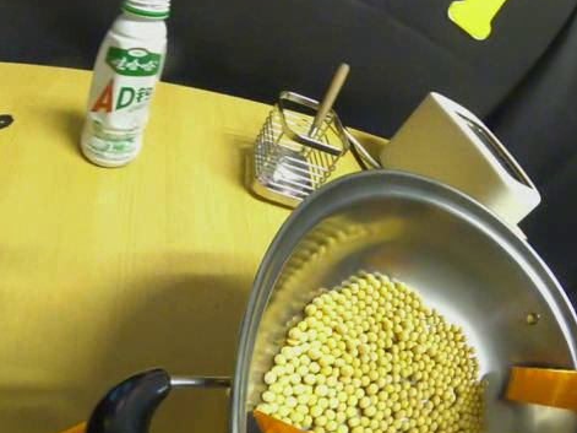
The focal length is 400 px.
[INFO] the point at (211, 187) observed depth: 42.5 cm
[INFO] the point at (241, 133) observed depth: 53.2 cm
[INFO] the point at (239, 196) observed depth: 43.4 cm
